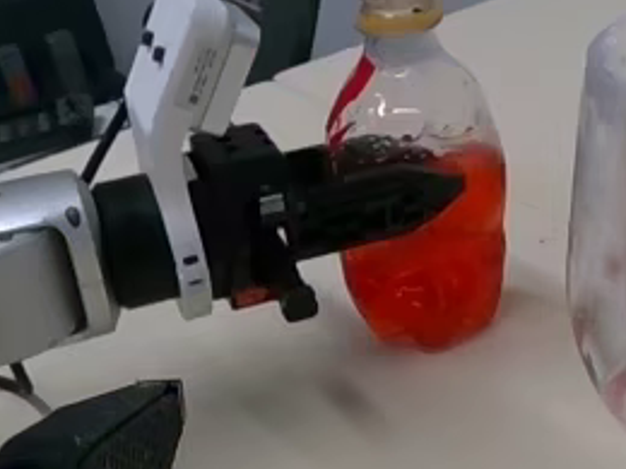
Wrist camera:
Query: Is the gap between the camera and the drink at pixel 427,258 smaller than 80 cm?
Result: yes
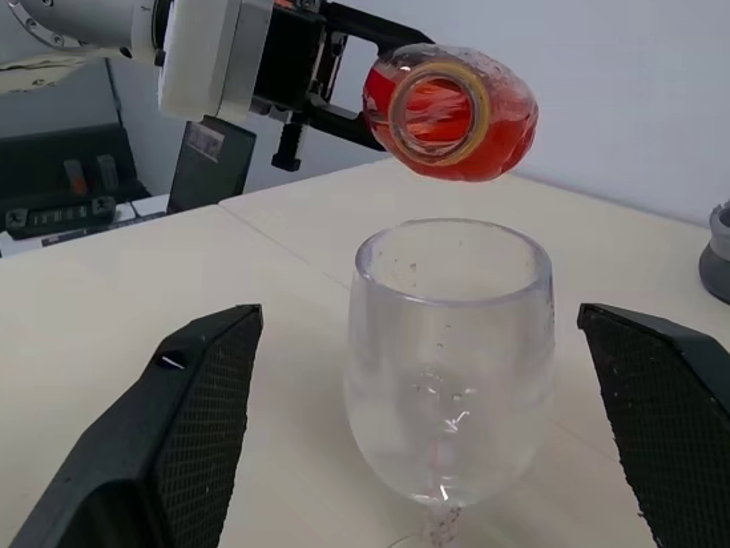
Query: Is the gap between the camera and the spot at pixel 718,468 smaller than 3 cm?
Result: no
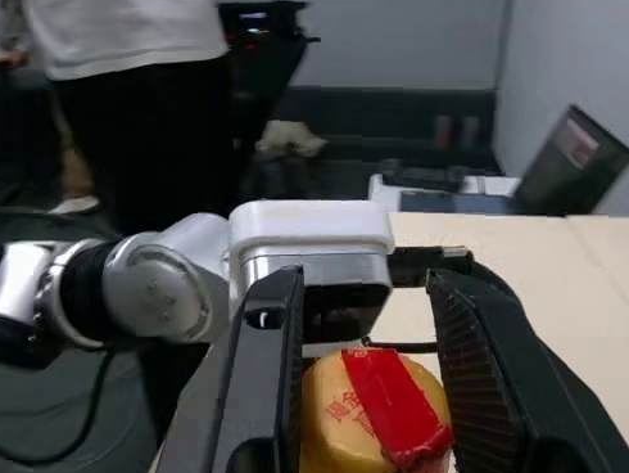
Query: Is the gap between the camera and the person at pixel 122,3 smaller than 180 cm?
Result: yes
